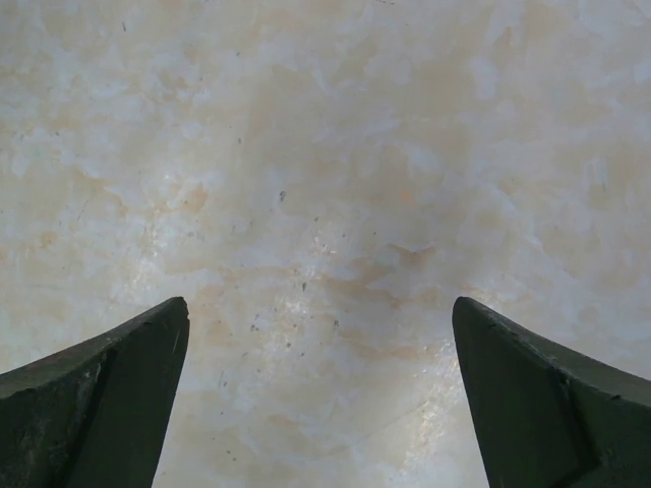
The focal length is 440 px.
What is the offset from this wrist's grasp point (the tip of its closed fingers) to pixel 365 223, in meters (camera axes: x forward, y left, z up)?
(0.111, -0.025, 0.034)

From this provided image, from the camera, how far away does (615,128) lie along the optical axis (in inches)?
9.19

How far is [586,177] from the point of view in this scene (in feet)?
0.775

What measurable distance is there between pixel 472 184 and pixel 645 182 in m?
0.090

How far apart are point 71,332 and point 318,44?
0.249m

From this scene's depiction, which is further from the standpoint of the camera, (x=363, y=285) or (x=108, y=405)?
(x=363, y=285)

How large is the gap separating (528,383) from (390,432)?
0.185 metres

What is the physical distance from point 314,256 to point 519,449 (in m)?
0.182

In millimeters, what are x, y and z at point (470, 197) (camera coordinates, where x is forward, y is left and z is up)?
(248, -82, 26)

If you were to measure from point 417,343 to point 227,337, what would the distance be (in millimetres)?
117

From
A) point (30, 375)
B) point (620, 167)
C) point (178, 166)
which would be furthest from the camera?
point (178, 166)

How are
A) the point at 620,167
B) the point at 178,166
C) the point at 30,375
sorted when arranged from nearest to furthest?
the point at 30,375 → the point at 620,167 → the point at 178,166

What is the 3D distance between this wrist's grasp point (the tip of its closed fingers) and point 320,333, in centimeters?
12.0

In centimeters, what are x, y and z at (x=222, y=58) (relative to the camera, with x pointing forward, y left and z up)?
(27.7, 6.5, 11.7)

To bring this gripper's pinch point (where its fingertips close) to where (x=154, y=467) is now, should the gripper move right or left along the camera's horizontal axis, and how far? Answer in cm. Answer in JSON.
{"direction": "left", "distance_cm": 4.5}

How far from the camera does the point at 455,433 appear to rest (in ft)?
0.817

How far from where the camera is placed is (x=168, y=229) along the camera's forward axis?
28.4cm

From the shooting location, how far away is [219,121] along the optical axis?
278mm

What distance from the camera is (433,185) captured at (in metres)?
0.252

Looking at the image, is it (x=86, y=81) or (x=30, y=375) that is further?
(x=86, y=81)

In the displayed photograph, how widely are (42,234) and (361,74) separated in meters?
0.239

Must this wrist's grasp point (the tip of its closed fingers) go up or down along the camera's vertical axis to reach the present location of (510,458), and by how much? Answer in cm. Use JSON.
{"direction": "down", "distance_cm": 2.8}

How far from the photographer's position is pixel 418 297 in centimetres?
25.3

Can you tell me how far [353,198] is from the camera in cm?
26.1

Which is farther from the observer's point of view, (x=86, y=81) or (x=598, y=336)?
(x=86, y=81)

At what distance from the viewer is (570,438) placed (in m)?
0.075

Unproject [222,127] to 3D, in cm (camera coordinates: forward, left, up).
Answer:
(27.7, 6.5, 7.3)
